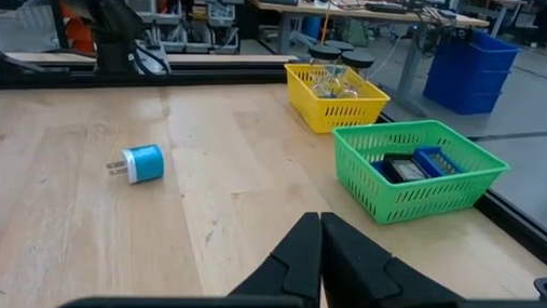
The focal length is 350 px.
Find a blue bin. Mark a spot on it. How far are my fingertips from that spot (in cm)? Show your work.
Where the fingertips would meet: at (318, 227), depth ≈ 10.9 cm
Blue bin: at (473, 69), depth ≈ 264.4 cm
Ahead = object depth − fingertip depth = 264.4 − 10.9 = 253.5 cm
Right of the fingertips ≈ 141.6 cm
Down from the fingertips ≈ -76.1 cm
Straight-line distance = √(ahead² + right² + down²) = √(253.5² + 141.6² + (-76.1)²) = 300.2 cm
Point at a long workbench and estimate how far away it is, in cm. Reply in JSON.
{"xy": [391, 15], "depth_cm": 223.5}
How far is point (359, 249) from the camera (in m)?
0.079
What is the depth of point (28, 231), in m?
0.283
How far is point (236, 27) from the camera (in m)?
2.055
